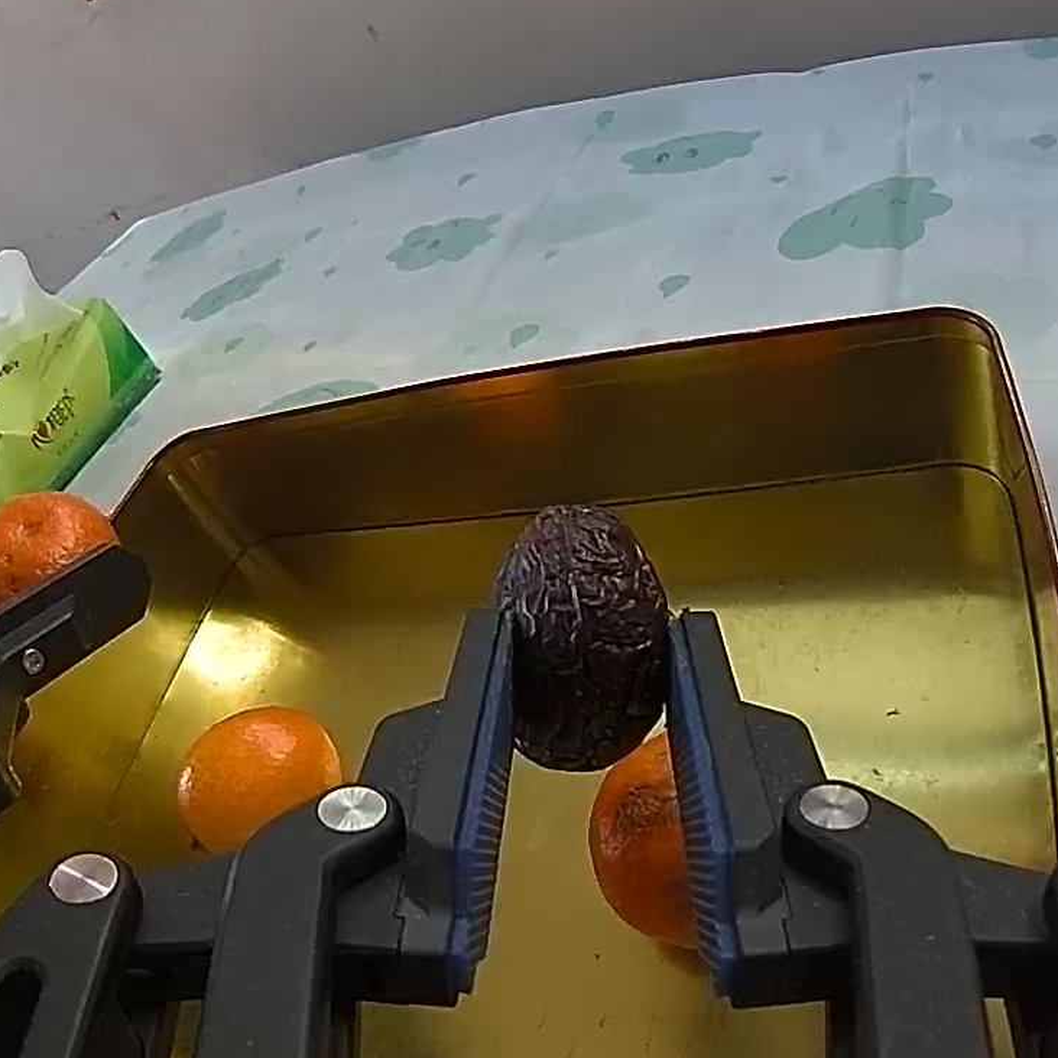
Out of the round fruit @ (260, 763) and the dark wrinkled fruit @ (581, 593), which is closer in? The dark wrinkled fruit.
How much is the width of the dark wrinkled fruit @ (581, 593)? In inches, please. About 0.8 in.
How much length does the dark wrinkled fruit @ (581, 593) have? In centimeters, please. About 3.8 cm.
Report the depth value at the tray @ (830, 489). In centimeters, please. About 21.8 cm.
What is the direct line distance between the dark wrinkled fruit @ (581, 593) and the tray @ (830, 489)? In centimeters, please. About 12.1 cm.
